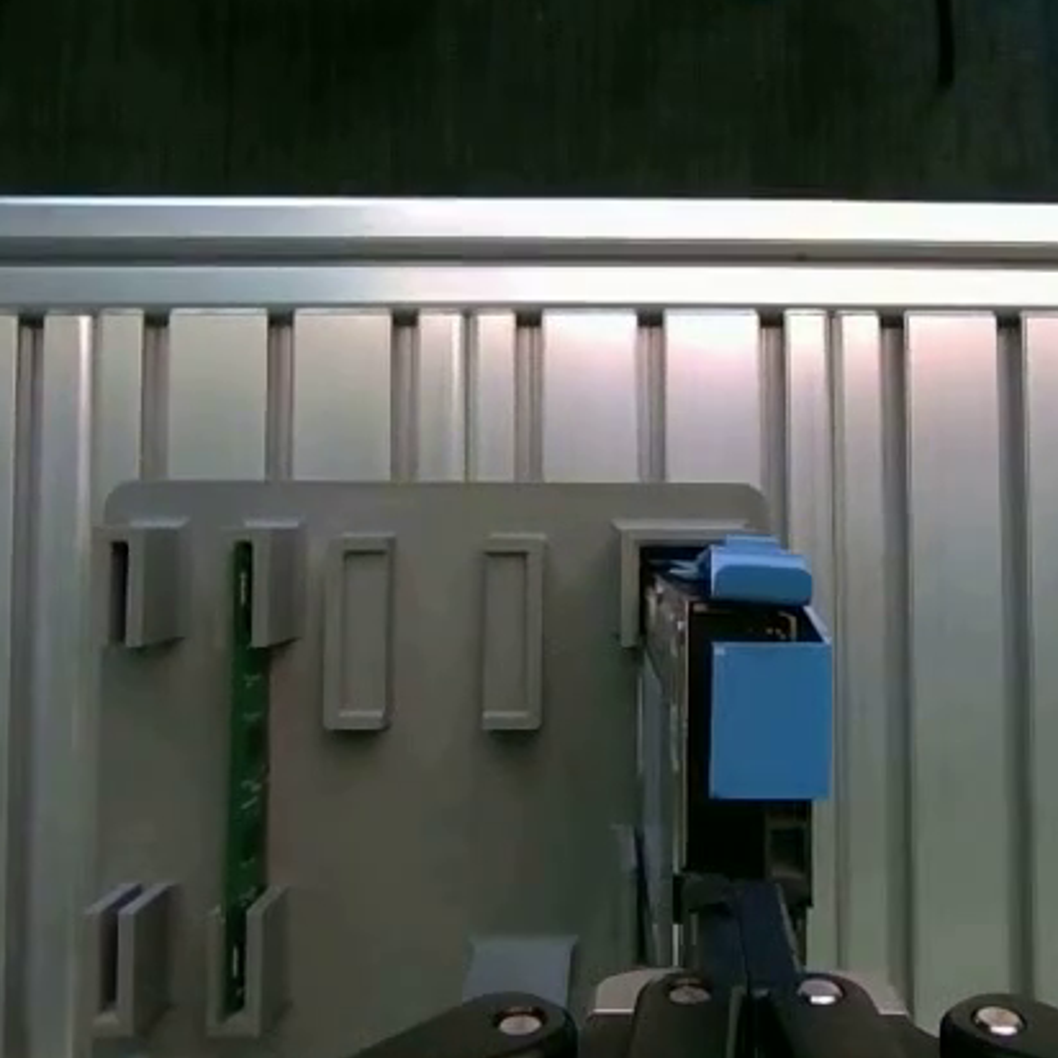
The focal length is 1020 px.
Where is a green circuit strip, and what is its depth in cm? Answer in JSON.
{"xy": [247, 663], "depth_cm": 29.3}
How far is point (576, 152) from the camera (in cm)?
113.3
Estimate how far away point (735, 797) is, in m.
0.168
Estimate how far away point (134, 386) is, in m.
0.319
